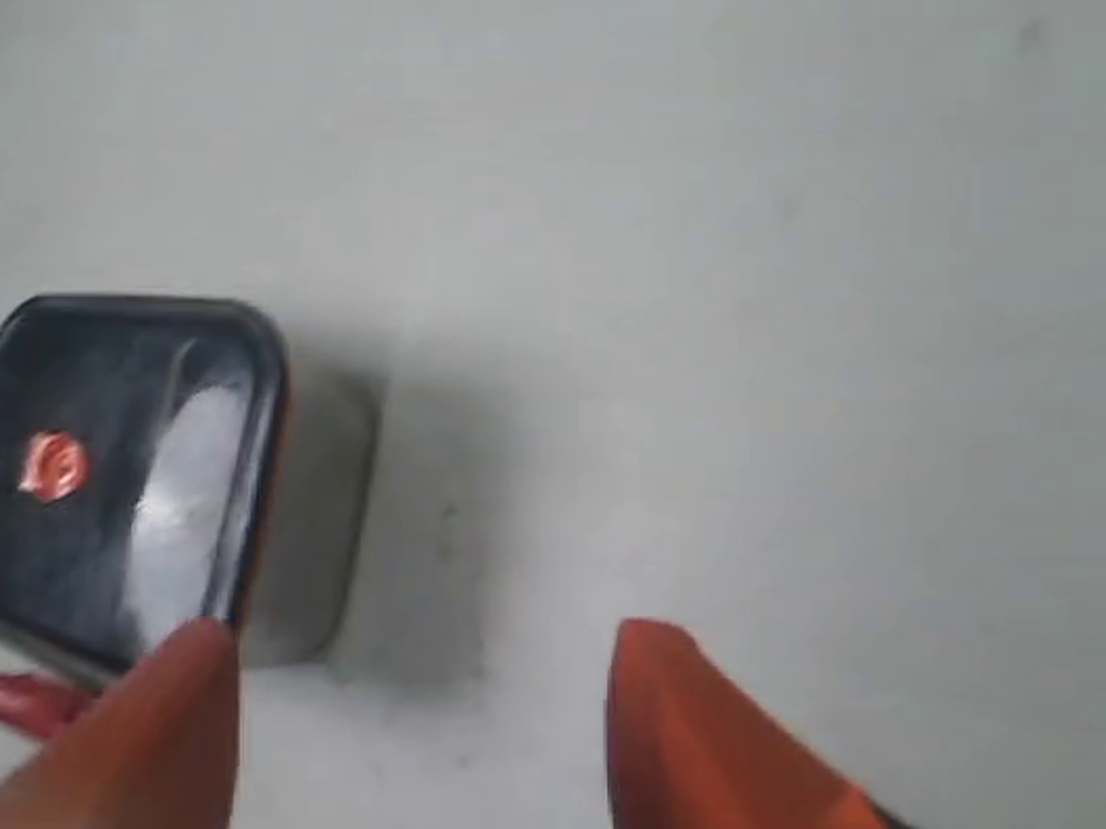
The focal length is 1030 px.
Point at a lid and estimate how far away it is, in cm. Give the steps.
Location: (107, 508)
Opposite edges: (73, 672), (145, 299)
Size in pixels = √((145 − 73)² + (672 − 299)²) = 380 px
True size ≈ 15.2 cm
Distance from the camera = focal length × true size / size in pixels = 1030 × 15.2 / 380 = 41.2 cm
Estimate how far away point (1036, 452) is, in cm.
27.2
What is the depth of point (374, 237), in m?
0.458
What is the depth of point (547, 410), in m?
0.377
